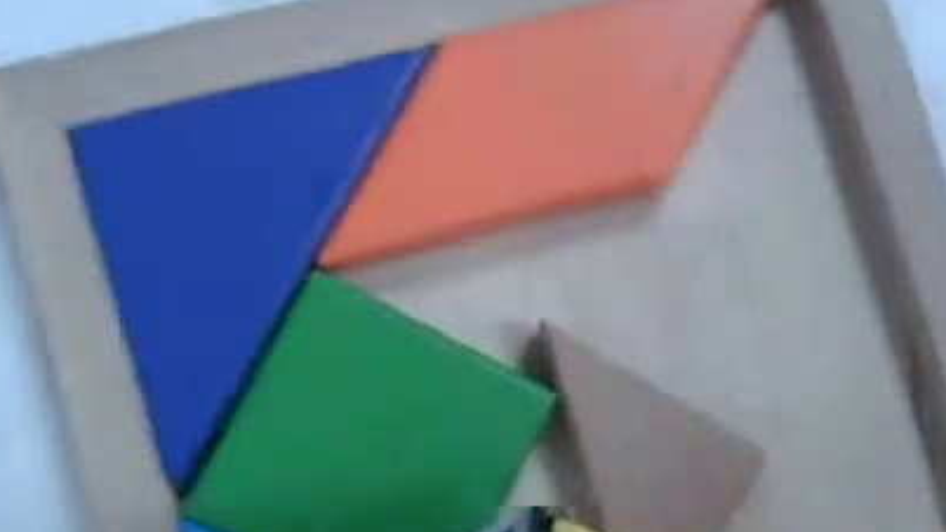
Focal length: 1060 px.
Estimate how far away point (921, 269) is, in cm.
15.2
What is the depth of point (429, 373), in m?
0.140
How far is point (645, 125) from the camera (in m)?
0.147
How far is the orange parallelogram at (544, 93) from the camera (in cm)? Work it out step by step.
Physical span ≈ 2.7 cm
Edges: (526, 19), (572, 208)
Apparent span = √((572 − 526)² + (208 − 19)²) = 195 px
Distance = focal length × physical span / apparent span = 1060 × 2.7 / 195 = 14.7 cm
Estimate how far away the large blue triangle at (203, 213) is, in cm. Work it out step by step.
Physical span ≈ 3.5 cm
Edges: (71, 138), (306, 271)
Apparent span = √((306 − 71)² + (271 − 138)²) = 270 px
Distance = focal length × physical span / apparent span = 1060 × 3.5 / 270 = 13.7 cm
